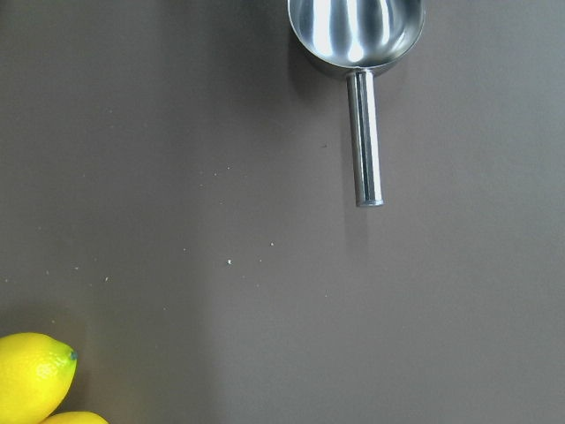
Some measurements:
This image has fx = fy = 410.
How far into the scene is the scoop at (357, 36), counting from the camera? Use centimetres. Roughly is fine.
31cm.
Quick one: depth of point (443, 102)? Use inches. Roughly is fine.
13in.
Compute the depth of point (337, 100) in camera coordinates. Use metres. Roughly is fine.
0.33m.
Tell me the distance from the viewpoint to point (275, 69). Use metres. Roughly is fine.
0.33m.
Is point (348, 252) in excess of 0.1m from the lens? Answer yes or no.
Yes.
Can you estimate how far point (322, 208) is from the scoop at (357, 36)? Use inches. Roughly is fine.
5in.
